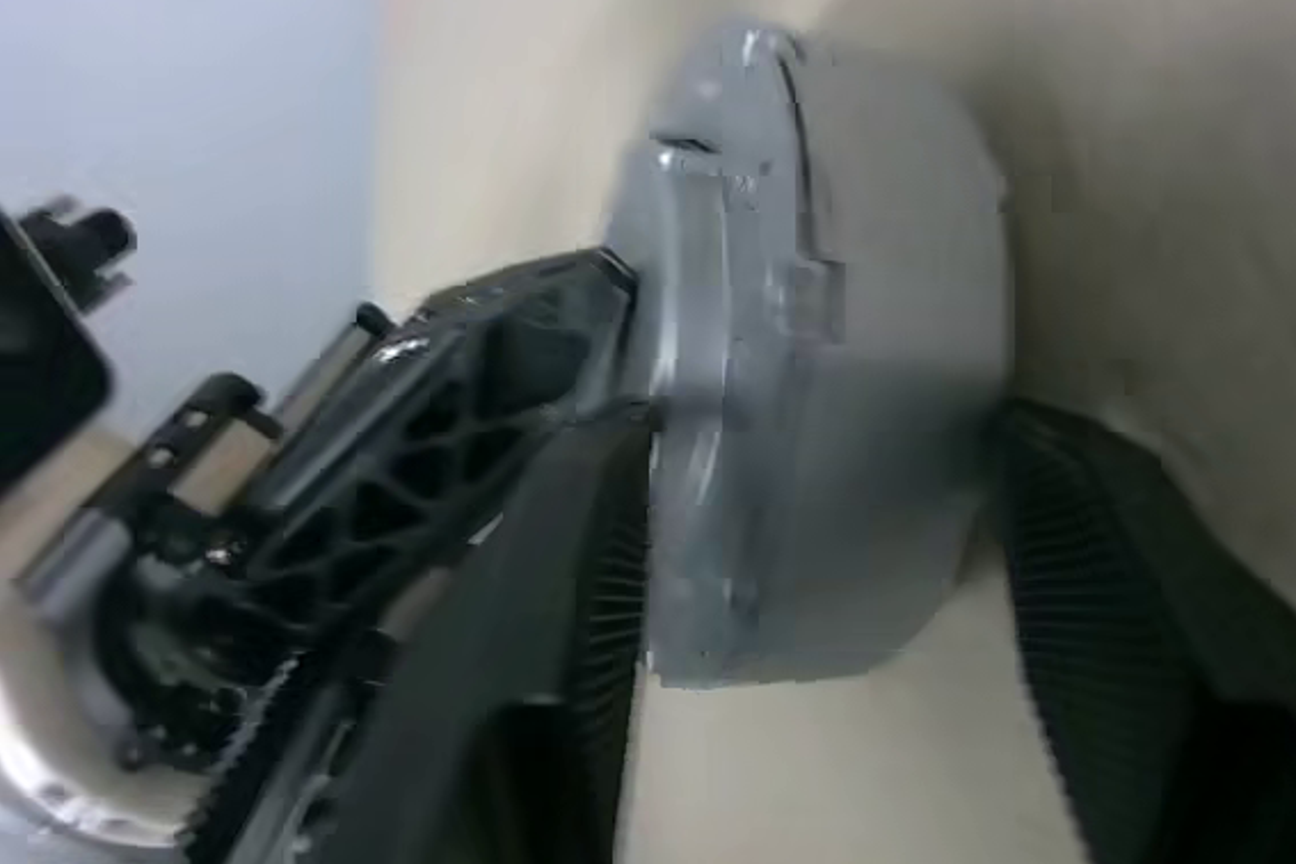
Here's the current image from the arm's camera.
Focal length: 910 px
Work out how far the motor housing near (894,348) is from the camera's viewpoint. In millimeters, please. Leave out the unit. 89
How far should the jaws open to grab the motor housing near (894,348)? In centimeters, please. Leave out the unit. 4.2
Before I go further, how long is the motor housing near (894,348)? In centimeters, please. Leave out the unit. 7.5
